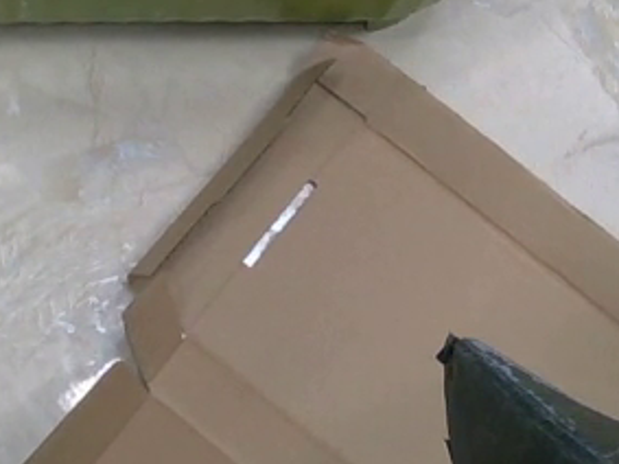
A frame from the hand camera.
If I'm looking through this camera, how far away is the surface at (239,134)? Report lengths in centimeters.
38.4
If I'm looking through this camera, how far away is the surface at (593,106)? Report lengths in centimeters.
43.5
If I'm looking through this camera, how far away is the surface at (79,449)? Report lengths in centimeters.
32.5
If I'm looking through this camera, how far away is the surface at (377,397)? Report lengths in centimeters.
36.3
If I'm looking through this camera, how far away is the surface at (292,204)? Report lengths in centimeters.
38.0
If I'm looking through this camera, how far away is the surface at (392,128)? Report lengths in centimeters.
40.4
